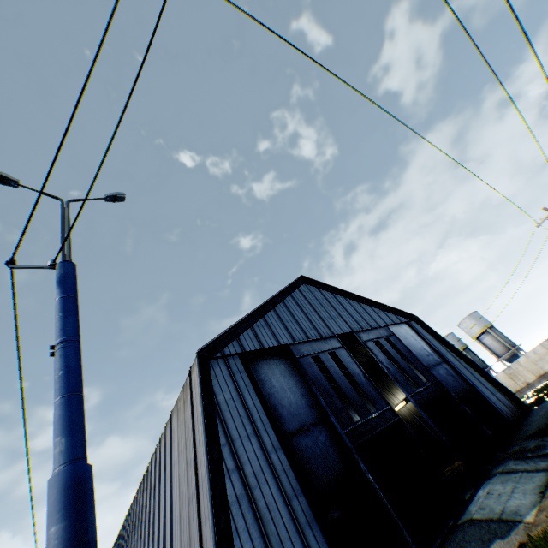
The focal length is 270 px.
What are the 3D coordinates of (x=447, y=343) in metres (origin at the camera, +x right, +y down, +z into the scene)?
(16.56, 6.67, 26.17)

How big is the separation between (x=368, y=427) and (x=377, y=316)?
1216 cm

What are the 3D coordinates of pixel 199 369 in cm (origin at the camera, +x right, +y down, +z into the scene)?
(-342, 440, 1264)

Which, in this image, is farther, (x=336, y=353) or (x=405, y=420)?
(x=405, y=420)

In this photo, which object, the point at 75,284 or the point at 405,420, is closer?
the point at 75,284

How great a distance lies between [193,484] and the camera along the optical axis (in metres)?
10.9

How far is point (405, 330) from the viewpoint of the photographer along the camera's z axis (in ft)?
82.4

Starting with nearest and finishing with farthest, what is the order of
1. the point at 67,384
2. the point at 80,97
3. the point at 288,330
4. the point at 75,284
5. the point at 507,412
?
the point at 67,384 < the point at 80,97 < the point at 75,284 < the point at 288,330 < the point at 507,412

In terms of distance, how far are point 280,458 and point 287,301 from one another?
10.8 meters

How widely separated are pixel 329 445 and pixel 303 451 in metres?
1.56

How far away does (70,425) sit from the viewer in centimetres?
239

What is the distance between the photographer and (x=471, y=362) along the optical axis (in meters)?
25.1

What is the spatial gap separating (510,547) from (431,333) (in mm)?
19732

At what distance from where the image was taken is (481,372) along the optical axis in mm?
24625

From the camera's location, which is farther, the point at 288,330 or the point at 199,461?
the point at 288,330

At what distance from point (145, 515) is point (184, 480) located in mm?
9628

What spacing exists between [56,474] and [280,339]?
15.3m

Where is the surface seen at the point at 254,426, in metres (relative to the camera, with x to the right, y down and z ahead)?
(-0.84, 6.69, 12.00)

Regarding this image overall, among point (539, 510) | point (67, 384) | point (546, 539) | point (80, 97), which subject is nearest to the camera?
point (67, 384)

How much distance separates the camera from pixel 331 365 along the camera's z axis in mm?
16984

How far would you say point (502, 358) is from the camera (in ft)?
144

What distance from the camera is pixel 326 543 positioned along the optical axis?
9758mm

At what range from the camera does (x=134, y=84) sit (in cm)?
305
